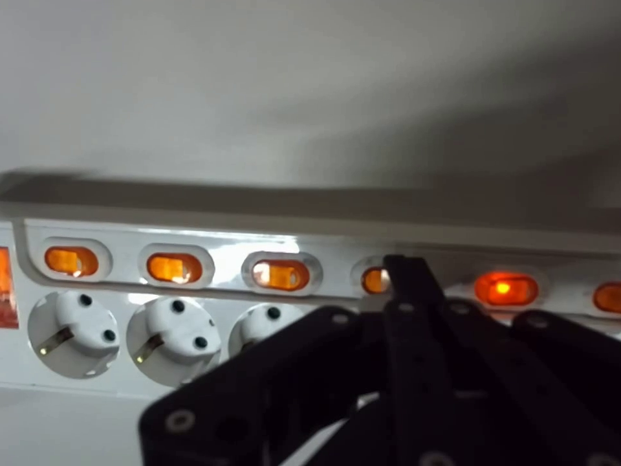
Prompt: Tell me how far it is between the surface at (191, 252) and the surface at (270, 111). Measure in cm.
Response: Roughly 6.8 cm in a straight line.

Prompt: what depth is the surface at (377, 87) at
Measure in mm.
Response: 193 mm or so.

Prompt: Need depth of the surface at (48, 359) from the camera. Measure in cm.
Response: Looks like 20.2 cm.

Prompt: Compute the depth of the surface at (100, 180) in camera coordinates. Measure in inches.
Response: Close to 8.5 in.

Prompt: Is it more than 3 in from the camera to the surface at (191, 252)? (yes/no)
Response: Yes.

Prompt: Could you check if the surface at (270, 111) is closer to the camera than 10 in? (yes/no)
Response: Yes.

